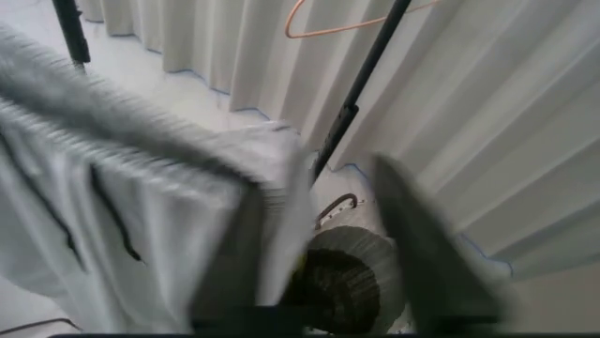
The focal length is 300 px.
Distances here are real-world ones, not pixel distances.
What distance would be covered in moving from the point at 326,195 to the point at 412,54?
0.683 m

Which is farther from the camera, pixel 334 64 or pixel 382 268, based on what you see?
pixel 334 64

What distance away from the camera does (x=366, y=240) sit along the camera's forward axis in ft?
3.245

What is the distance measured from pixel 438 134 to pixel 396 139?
0.166 m

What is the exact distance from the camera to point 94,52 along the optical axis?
59.66 inches

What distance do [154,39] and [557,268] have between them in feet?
6.810

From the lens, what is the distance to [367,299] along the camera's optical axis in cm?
103.8

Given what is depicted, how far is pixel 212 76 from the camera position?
5.040 ft

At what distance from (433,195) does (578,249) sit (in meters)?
0.571

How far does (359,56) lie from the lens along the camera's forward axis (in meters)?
1.111

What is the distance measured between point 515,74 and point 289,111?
0.894 metres

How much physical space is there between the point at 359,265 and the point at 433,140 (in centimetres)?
57.7

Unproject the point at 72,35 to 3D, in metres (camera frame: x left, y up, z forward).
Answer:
(0.590, 0.354, 0.785)

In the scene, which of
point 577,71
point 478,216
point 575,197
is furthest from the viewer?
point 478,216

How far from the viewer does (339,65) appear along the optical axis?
114.7cm

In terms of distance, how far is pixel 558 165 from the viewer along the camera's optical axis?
0.999 meters

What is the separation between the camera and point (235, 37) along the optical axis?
1.357 metres

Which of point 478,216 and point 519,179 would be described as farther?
point 478,216

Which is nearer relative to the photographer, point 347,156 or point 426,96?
point 426,96

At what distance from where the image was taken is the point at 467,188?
123.6 centimetres

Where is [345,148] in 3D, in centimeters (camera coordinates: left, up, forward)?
(-21.3, 9.7, 136.9)

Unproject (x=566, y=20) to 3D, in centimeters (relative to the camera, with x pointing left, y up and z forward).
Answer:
(-73.6, 41.2, 82.2)

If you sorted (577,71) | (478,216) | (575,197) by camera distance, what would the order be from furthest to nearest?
(478,216) > (575,197) > (577,71)
